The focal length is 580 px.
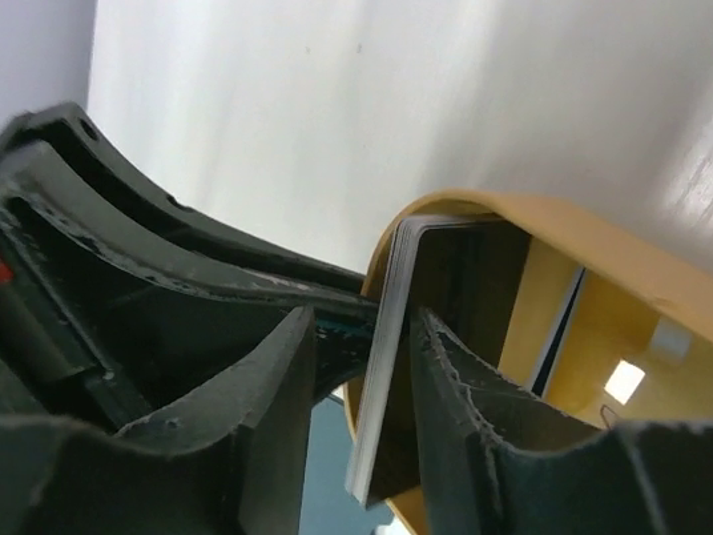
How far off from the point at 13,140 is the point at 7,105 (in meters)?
0.605

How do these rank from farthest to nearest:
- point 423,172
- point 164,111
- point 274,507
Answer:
point 164,111, point 423,172, point 274,507

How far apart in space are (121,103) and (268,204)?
30.0 cm

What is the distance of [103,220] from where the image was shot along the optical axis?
0.426 feet

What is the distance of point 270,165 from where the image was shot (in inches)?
12.47

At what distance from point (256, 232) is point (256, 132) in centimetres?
5.7

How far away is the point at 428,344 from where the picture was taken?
0.116 metres

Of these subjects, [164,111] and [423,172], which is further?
[164,111]

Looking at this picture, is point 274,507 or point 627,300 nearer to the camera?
point 274,507

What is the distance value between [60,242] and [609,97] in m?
0.146

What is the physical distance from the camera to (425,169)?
220mm

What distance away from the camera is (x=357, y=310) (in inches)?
6.62

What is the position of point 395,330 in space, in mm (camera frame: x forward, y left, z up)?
(154, -11, -17)

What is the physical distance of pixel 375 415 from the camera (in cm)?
16.2

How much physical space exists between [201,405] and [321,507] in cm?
21.9

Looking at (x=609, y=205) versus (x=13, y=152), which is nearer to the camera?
(x=13, y=152)

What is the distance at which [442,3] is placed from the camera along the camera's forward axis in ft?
0.679

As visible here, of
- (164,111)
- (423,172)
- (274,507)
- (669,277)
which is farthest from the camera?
(164,111)

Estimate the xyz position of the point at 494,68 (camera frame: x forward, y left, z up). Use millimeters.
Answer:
(190, -46, 67)

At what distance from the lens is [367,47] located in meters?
0.243

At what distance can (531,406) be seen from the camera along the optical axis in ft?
0.276

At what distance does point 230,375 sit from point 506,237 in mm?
96

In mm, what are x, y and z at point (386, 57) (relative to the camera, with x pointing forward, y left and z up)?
(234, -12, 86)
